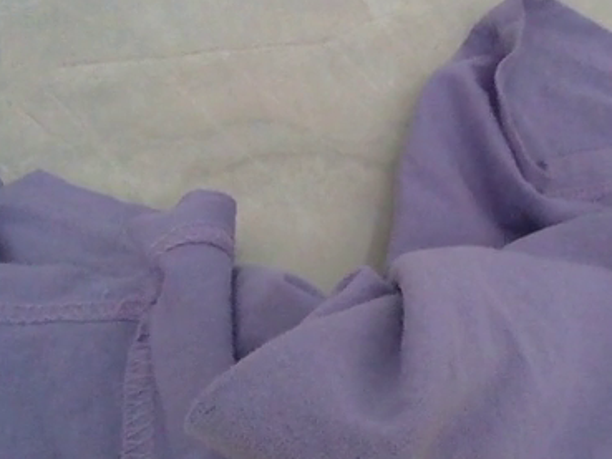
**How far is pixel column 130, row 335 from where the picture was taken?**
19.4 cm

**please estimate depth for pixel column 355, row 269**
24.3 cm

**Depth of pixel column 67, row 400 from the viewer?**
18.2 cm

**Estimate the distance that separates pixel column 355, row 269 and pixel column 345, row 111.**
6.2 cm

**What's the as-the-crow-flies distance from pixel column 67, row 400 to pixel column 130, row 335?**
2.4 cm

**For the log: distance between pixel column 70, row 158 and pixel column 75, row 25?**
5.1 cm

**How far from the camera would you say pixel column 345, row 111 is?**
25.6 cm

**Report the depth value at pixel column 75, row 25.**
25.4 cm

